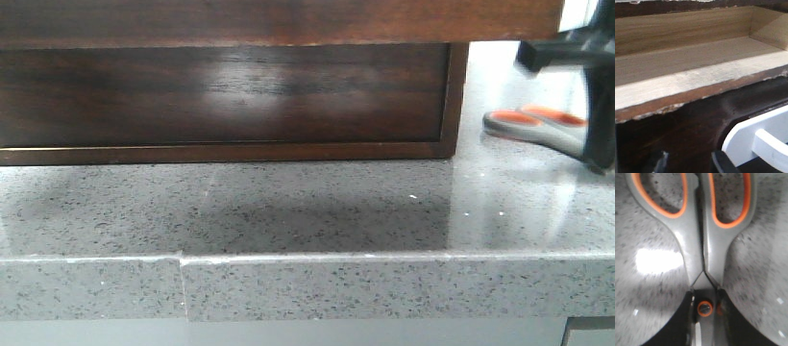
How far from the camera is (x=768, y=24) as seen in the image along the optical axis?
0.431 m

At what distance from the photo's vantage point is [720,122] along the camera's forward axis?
5.55 inches

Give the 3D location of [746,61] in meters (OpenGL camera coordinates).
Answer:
(0.057, 0.032, -0.363)

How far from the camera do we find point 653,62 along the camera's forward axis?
1.119 ft

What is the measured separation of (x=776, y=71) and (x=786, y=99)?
2.2 cm

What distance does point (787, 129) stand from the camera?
174 mm

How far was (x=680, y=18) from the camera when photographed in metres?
0.377

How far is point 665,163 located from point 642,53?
0.912ft

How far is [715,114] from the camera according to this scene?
0.448 ft

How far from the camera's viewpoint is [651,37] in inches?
14.18

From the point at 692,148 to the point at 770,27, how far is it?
33.3 centimetres

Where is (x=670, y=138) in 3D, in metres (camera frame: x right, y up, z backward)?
(-0.014, -0.023, -0.125)

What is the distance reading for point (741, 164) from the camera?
161 mm

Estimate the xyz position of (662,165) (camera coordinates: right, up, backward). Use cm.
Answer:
(-1.3, -2.7, -9.6)

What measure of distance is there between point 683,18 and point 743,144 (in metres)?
0.262

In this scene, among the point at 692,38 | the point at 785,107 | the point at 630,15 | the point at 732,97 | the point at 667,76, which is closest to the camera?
the point at 732,97

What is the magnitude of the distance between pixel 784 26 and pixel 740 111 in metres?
0.296

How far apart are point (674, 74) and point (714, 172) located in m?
0.228

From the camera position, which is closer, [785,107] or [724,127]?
[724,127]

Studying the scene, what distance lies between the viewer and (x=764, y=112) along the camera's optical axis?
160 mm

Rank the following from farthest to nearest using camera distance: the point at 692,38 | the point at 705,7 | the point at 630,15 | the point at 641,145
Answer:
the point at 692,38, the point at 705,7, the point at 630,15, the point at 641,145

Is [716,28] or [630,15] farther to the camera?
[716,28]

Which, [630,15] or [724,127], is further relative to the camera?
[630,15]
